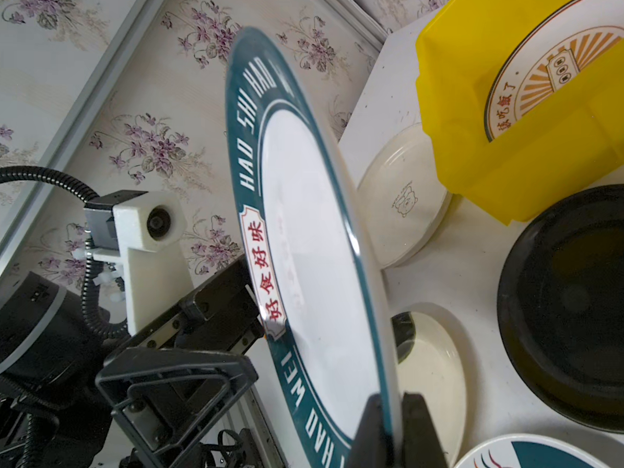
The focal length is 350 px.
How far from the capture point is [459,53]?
15.14 inches

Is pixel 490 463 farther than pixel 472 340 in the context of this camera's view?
No

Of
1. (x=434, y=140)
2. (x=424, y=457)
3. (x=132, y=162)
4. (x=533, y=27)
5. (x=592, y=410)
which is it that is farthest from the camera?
(x=132, y=162)

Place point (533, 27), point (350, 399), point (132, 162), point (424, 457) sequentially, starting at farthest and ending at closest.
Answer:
point (132, 162), point (533, 27), point (350, 399), point (424, 457)

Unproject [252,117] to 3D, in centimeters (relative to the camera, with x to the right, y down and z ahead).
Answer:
(-2.5, -5.0, 16.7)

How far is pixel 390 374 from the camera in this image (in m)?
0.075

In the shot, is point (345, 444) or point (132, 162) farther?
point (132, 162)

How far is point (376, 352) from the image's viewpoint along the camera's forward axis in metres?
0.075

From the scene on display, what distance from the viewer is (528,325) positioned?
0.777 feet

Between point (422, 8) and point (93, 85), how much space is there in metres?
0.588

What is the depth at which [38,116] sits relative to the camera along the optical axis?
64.7 centimetres

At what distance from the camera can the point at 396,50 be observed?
681 mm

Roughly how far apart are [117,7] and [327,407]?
2.362 ft

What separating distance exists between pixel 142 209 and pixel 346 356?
16.3 cm

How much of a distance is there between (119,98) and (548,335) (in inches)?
28.48

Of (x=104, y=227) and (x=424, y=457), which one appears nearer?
(x=424, y=457)

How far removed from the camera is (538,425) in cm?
22.1

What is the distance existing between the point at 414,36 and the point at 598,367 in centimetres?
62.2

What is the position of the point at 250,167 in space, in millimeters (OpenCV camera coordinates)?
(-30, -33, 193)

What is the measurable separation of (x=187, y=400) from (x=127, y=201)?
12.0cm

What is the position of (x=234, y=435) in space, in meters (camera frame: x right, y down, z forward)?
(-0.104, 0.274, 0.571)

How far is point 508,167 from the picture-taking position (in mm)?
231

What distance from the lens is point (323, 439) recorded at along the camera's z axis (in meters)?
0.170
